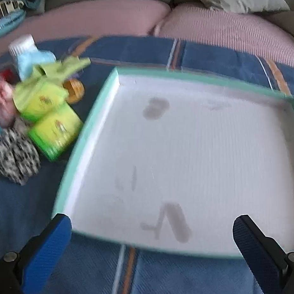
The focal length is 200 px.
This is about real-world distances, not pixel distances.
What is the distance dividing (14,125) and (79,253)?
20.6cm

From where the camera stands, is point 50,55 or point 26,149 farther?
point 50,55

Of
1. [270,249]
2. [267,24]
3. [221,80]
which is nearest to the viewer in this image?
[270,249]

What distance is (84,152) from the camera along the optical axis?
21.5cm

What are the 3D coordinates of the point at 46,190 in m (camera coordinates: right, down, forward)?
(-0.117, 0.049, 0.202)

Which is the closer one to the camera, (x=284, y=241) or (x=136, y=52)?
(x=284, y=241)

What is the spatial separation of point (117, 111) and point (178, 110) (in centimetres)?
8.4

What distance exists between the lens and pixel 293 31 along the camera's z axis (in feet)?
1.560

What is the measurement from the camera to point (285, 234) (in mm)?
158

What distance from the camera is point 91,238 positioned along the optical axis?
17.1 centimetres

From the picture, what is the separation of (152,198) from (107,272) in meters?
0.087

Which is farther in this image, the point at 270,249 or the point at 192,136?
the point at 192,136

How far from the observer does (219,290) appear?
135mm

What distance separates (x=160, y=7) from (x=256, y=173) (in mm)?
852

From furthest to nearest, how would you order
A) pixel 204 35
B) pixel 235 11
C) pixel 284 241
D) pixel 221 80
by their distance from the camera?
pixel 235 11 > pixel 204 35 > pixel 221 80 > pixel 284 241

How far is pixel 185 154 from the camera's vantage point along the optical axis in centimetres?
22.1

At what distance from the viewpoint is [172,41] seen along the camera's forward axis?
40.2 centimetres

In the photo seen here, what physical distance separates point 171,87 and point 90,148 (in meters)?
0.150

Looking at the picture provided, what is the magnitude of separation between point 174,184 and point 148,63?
24.1 cm

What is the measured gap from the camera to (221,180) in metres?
0.200

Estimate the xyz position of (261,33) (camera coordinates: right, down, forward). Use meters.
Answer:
(0.358, -0.367, 0.467)

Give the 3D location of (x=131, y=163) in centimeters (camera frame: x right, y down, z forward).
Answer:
(-1.7, 1.9, 21.7)

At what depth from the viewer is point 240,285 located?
135 mm
